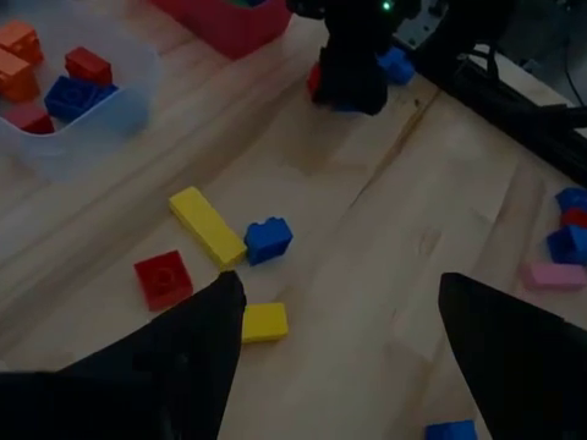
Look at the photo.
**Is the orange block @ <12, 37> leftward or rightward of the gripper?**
left

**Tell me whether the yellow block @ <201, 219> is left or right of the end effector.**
left

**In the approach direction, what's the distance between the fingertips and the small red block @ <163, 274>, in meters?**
0.152

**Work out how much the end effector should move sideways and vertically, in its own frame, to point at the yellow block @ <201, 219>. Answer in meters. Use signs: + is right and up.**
[-0.099, -0.050]

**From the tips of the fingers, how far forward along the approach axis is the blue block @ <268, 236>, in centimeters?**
18.8

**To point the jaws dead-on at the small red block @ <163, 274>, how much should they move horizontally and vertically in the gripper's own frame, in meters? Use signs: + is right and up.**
[-0.114, -0.073]

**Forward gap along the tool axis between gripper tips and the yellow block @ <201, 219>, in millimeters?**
202

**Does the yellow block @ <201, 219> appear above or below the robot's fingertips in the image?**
above

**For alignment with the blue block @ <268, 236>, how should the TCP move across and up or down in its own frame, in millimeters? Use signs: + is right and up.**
[-44, -59]

